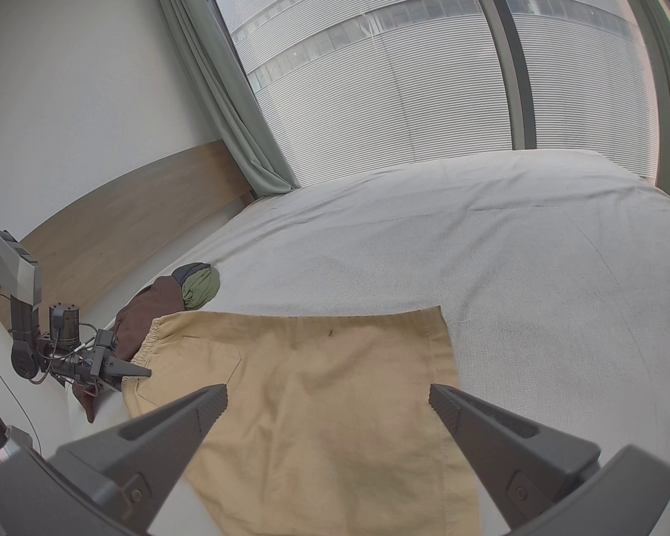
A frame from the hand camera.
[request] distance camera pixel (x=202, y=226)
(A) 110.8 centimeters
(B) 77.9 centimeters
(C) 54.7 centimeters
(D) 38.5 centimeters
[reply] A
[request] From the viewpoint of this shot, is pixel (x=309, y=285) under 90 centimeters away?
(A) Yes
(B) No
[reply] A
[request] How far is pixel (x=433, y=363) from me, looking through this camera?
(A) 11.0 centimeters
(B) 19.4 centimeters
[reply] B
